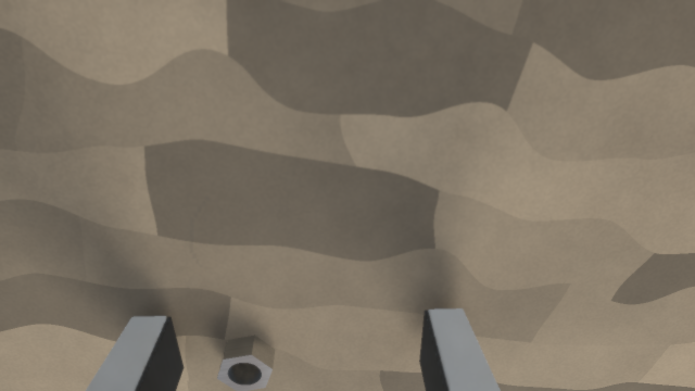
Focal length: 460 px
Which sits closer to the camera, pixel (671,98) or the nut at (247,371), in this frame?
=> pixel (671,98)
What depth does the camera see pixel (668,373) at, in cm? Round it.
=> 14 centimetres
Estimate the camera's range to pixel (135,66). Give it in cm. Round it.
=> 9 centimetres
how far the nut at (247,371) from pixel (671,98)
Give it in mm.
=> 119 millimetres
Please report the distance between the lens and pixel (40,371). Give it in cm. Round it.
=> 12 centimetres
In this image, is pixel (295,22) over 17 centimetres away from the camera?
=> nope
